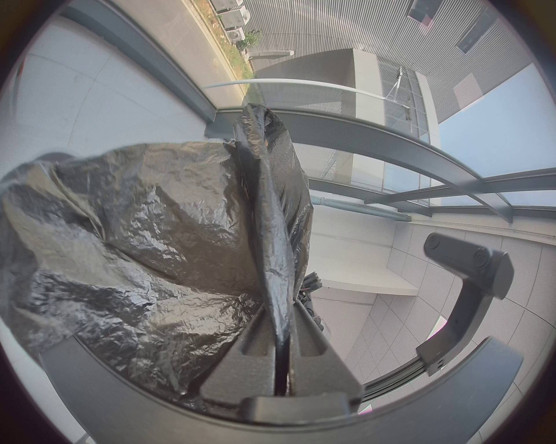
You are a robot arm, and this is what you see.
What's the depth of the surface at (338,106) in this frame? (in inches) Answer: 22.6 in
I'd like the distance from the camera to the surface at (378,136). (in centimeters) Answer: 60.8 cm
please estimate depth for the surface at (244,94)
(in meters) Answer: 0.587 m
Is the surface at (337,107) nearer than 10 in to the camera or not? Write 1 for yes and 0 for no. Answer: 0
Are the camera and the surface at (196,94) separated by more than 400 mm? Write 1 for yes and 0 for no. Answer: 1
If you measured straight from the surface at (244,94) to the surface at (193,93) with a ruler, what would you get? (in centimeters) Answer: 24.6 cm
